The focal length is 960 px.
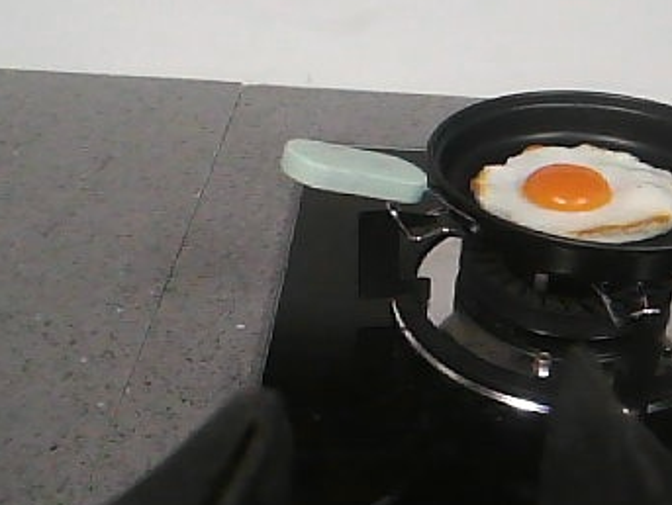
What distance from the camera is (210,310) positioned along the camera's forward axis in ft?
1.639

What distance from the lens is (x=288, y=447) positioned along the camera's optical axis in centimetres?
11.3

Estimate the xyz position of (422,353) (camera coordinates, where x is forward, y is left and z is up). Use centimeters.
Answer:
(45.5, -4.1, -4.8)

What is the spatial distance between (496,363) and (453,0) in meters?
0.333

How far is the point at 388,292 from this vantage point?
0.479 metres

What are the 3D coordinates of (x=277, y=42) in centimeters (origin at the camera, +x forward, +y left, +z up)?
(71.2, 4.3, 15.5)

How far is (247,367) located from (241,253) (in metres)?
0.097

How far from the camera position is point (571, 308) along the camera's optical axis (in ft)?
1.444

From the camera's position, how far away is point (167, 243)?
55.1 cm

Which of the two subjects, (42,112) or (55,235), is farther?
(42,112)

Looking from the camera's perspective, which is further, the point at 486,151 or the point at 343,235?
the point at 343,235

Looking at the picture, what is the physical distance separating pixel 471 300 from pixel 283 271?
4.47 inches

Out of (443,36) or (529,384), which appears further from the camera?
(443,36)

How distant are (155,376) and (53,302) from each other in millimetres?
83

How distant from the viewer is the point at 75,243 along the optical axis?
55.0 cm

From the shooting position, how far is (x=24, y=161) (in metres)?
0.628

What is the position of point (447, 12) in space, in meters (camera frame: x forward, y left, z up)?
(0.689, -0.081, 0.174)

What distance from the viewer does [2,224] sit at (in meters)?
0.567

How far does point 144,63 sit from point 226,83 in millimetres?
61

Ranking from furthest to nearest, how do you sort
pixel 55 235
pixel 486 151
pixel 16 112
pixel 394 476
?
pixel 16 112 → pixel 55 235 → pixel 486 151 → pixel 394 476

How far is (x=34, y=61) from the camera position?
0.737 meters

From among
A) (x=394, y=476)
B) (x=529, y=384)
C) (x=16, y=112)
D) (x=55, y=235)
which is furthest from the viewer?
(x=16, y=112)
